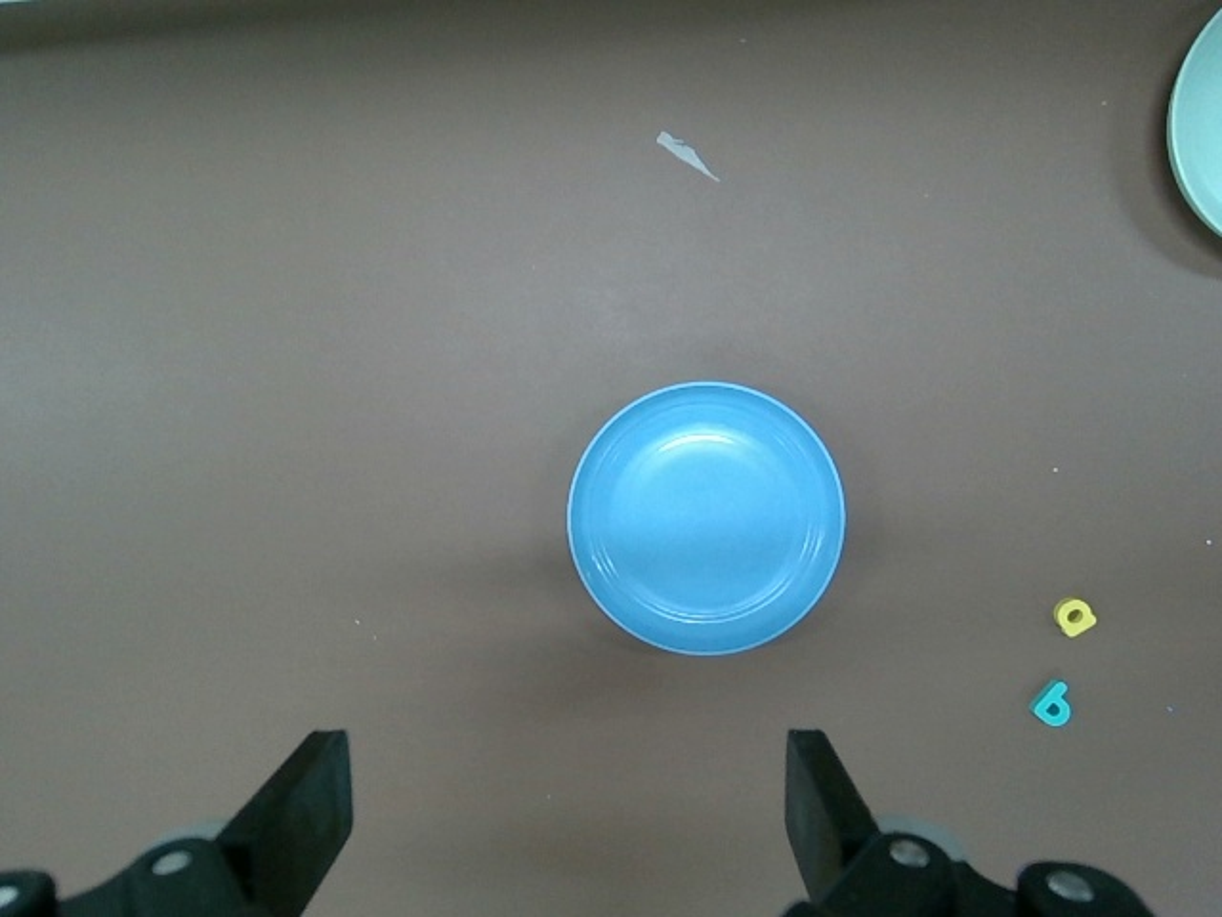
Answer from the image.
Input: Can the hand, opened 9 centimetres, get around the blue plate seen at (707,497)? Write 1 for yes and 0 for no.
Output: 0
